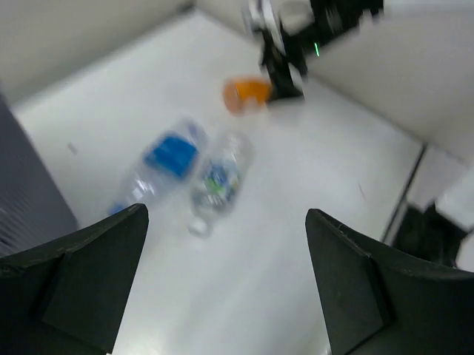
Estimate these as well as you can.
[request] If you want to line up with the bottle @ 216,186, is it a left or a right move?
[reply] left
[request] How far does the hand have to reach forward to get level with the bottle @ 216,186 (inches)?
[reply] 8.0 in
